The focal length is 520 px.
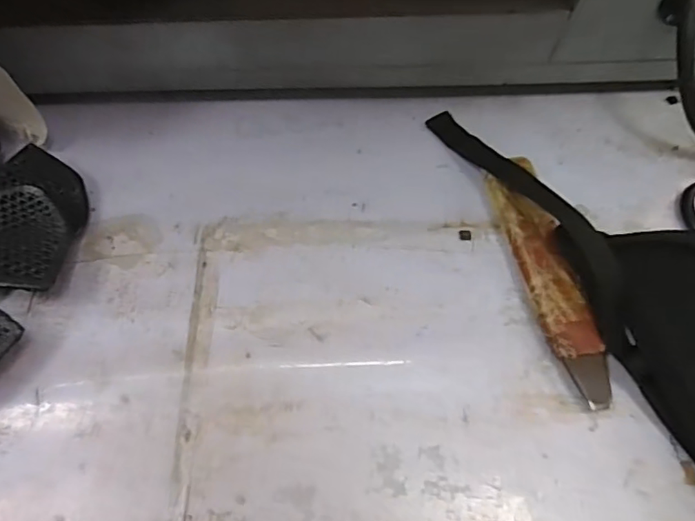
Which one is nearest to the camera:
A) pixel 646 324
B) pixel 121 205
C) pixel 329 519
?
pixel 329 519

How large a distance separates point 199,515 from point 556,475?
20.9 cm

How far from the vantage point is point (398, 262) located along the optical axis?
38.6 centimetres

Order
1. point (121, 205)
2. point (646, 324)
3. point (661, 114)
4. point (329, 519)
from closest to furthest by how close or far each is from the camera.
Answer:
1. point (329, 519)
2. point (646, 324)
3. point (121, 205)
4. point (661, 114)

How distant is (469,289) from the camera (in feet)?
1.239

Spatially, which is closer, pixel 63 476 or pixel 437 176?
pixel 63 476

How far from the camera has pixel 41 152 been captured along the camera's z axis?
38.4 centimetres

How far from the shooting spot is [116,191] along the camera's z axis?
403 millimetres

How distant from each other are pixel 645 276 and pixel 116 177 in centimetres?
38.8

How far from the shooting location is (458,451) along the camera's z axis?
0.329m

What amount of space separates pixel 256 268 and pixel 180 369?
0.087 metres

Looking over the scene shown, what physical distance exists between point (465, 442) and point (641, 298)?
144 mm

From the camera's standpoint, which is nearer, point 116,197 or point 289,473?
point 289,473

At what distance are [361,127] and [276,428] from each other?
249mm

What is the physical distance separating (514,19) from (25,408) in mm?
439

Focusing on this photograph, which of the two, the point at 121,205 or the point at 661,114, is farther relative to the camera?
the point at 661,114

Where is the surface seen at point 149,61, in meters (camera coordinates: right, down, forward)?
(-0.160, -0.161, 0.396)

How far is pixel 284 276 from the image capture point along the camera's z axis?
14.84 inches

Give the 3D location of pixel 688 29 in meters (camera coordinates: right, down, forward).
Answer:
(0.239, -0.165, 0.376)

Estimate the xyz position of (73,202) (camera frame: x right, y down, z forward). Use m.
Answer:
(-0.208, -0.045, 0.376)

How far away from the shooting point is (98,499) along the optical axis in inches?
12.18

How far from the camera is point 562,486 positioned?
32.1cm

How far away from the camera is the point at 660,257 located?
13.46 inches
